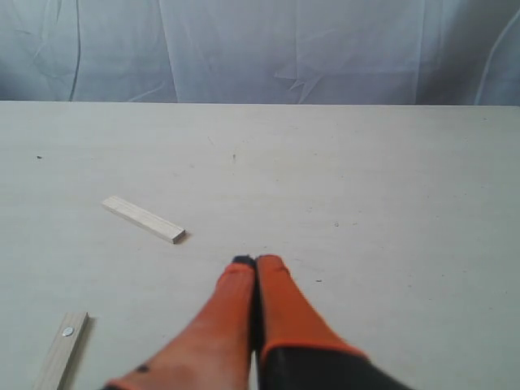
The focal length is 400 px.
Operator: Relative to the plain stick at x=142, y=219, is a leftward gripper move in the camera view a move away from or toward it?
Robot: toward
Operator: Which image half, right or left, should the arm drop a lid in so it shares a side with the plain stick at x=142, y=219?
Robot: left
Operator: Right or left: which direction should I push the holed stick at x=61, y=357 to close its gap with the photo's centre line?
Robot: right
